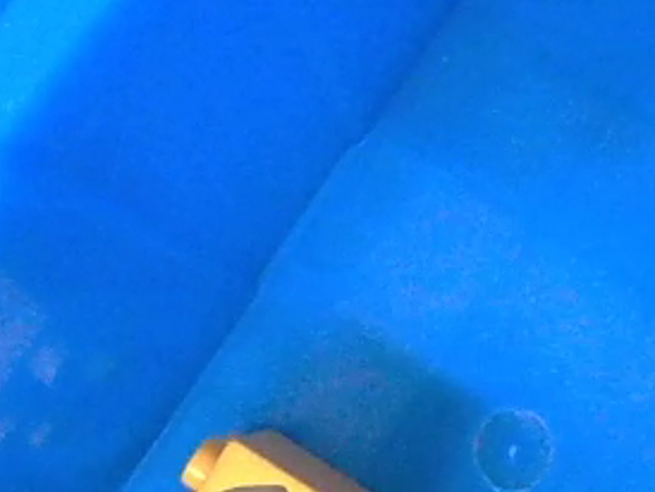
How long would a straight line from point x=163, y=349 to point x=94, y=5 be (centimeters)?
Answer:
I'd say 8.7 cm.
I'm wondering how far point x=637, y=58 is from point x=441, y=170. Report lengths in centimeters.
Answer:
Around 5.1 cm, point to point.
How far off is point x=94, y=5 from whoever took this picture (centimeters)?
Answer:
I'd say 10.1 cm.
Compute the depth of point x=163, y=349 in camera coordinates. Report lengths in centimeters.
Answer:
Depth: 17.6 cm.
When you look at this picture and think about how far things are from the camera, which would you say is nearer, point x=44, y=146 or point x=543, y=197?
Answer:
Point x=44, y=146 is nearer.
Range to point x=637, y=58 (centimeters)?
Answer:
The camera is 19.8 cm from point x=637, y=58.
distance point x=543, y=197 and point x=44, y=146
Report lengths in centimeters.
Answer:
About 11.9 cm apart.
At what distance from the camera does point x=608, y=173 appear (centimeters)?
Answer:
About 19.6 cm.
